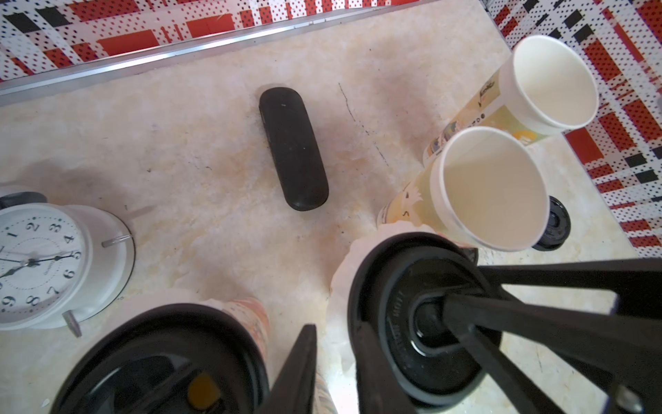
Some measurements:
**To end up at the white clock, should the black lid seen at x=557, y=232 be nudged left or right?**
left

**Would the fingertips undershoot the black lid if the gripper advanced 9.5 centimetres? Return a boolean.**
True

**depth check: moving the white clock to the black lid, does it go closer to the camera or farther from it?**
farther

